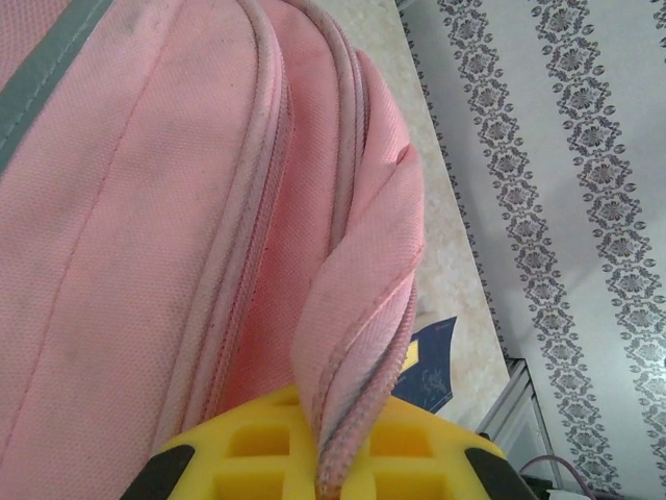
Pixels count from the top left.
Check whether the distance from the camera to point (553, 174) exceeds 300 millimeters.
Yes.
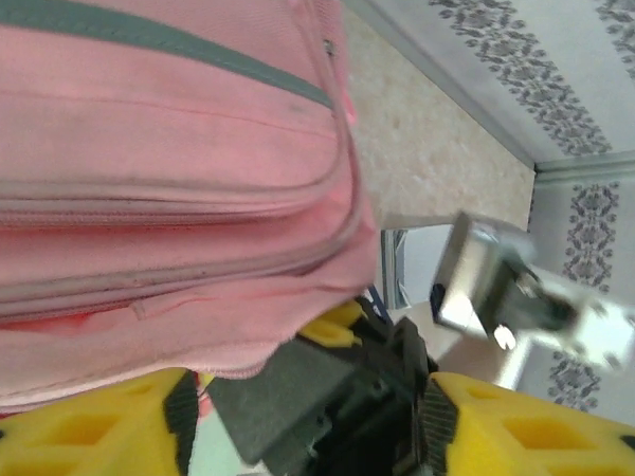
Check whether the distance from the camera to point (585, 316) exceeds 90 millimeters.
Yes.
